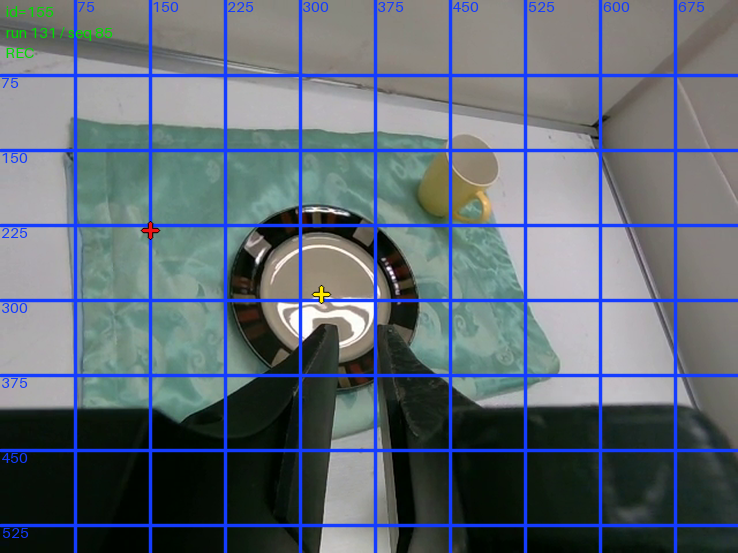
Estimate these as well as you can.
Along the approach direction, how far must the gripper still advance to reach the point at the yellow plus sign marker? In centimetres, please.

24.2

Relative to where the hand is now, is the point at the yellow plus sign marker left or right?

left

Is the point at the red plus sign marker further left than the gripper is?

yes

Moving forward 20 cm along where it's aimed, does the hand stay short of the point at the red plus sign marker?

yes

